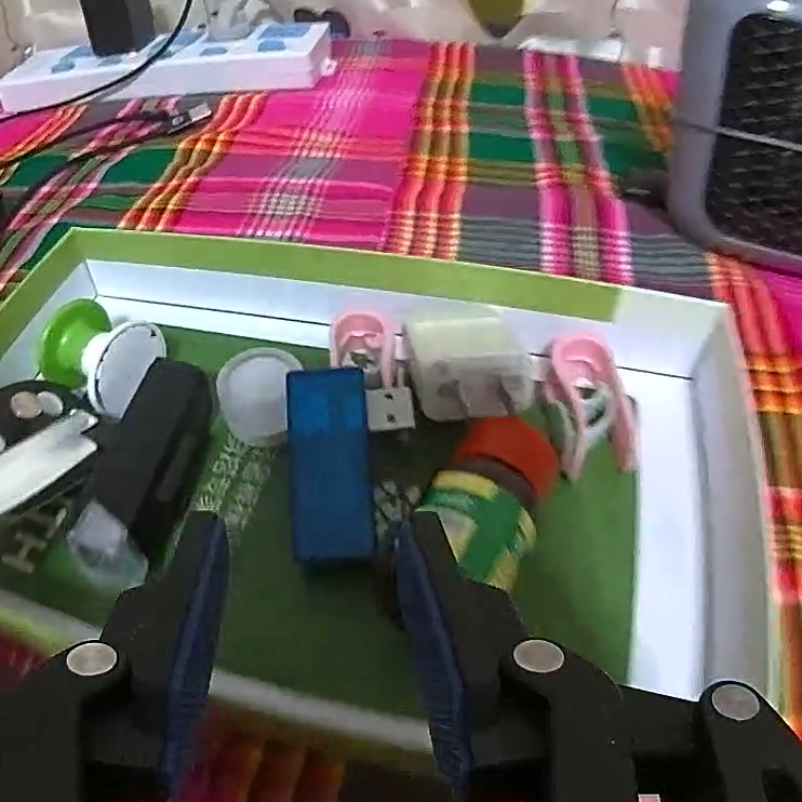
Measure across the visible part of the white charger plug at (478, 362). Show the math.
Physical size ≈ 3.4 cm
Edges: (409, 371), (528, 356)
Size in pixels = √((528 - 409)² + (371 - 356)²) = 120 px
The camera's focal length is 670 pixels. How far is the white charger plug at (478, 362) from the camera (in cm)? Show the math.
Distance = focal length · physical size / size in pixels = 670 · 3.4 / 120 = 19.0 cm
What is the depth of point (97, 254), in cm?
25.0
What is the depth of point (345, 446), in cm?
17.1
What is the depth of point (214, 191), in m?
0.312
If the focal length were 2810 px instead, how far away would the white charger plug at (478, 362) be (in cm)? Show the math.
Distance = focal length · physical size / size in pixels = 2810 · 3.4 / 120 = 79.6 cm
